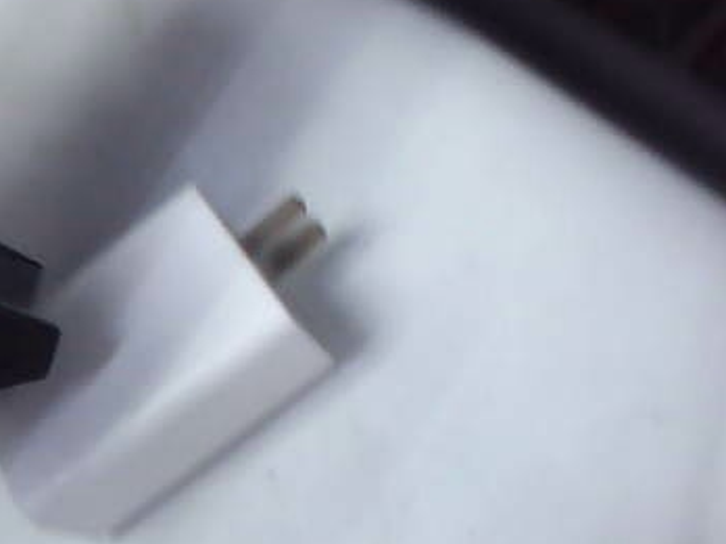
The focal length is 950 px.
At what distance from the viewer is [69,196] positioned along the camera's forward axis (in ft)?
0.829

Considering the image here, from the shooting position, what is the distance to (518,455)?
191 mm

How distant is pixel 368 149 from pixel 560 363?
0.070m

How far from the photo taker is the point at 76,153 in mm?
258

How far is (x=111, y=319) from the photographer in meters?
0.193

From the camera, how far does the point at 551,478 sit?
0.187 meters

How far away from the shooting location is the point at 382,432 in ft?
0.659

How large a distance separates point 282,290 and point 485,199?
1.98 inches

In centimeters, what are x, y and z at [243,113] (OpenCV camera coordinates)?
(-3.1, -4.1, 24.6)

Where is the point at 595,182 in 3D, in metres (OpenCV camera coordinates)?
(0.049, -0.019, 0.209)

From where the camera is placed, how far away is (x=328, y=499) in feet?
0.651

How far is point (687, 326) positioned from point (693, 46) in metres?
0.052

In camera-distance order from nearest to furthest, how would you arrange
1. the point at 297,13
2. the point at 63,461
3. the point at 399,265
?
the point at 63,461
the point at 399,265
the point at 297,13

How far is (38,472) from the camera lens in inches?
7.23

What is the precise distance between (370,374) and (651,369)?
5.7cm

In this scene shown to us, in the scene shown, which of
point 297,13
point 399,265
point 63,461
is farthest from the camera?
point 297,13

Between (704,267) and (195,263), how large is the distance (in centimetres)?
10.1

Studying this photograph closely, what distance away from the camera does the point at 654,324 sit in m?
0.193

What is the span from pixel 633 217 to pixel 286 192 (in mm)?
80

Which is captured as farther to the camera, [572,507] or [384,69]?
[384,69]

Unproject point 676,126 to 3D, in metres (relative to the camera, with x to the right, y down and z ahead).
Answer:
(0.056, -0.026, 0.179)

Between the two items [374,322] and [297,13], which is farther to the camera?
[297,13]

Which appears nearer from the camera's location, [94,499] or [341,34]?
[94,499]
